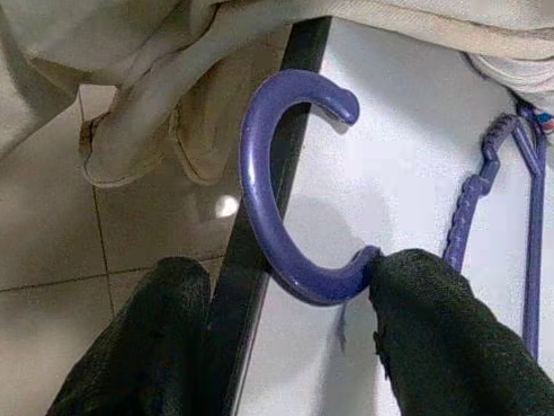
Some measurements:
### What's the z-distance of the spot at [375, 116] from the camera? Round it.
Approximately 0.13 m.

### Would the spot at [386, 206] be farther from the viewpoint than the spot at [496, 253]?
no

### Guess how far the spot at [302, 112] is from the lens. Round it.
Around 0.11 m.

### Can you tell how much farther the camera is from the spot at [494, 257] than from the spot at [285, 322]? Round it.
By about 0.09 m.

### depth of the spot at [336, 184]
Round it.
Its depth is about 0.12 m.

